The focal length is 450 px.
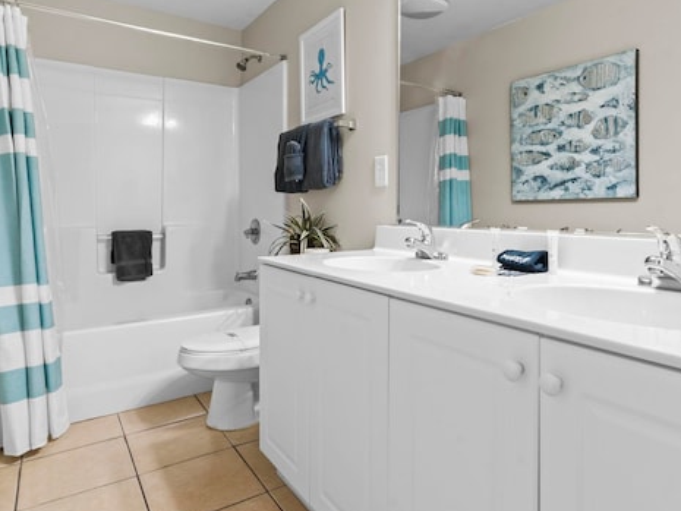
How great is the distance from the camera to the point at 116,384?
7.64 feet

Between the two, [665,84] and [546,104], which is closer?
[665,84]

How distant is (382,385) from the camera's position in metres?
1.07

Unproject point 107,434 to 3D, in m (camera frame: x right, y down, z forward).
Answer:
(-1.03, 0.79, 2.12)

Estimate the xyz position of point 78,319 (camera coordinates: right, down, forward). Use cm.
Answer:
(-159, 39, 287)

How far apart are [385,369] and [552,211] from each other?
71 cm

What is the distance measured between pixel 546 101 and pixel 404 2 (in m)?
0.82

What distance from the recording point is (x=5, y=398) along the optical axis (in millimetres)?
1904

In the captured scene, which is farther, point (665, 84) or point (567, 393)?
point (665, 84)

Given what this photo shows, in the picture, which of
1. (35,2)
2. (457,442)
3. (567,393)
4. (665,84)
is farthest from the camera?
(35,2)

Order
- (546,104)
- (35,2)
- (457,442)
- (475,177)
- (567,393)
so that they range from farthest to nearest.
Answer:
(35,2), (475,177), (546,104), (457,442), (567,393)

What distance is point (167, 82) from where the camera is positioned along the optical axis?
3.07m

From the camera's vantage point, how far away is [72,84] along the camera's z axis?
9.08 ft

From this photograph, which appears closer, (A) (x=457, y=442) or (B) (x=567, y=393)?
(B) (x=567, y=393)

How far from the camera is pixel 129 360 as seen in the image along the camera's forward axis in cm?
236

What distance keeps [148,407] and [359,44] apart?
2069 mm

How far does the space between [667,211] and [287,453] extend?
131 cm

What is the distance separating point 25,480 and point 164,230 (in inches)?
66.5

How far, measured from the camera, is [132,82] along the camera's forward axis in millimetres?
2948

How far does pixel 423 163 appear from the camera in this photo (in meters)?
1.75

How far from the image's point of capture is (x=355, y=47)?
2080 mm

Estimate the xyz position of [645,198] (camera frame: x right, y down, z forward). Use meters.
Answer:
(0.77, -0.14, 1.10)

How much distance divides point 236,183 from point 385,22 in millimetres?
1820
